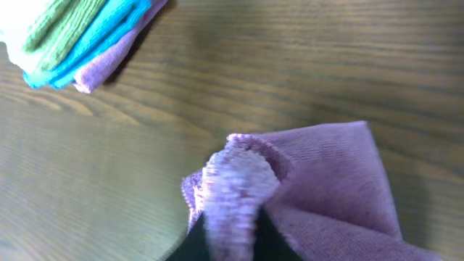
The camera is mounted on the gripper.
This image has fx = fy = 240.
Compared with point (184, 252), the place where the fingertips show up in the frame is higher.
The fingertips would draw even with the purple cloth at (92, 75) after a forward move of 6.7 in.
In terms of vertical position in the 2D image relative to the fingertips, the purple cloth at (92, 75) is further up.
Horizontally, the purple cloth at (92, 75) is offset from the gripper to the left.
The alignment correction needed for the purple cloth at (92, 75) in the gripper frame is 5.7 in to the left and 0.9 in up.
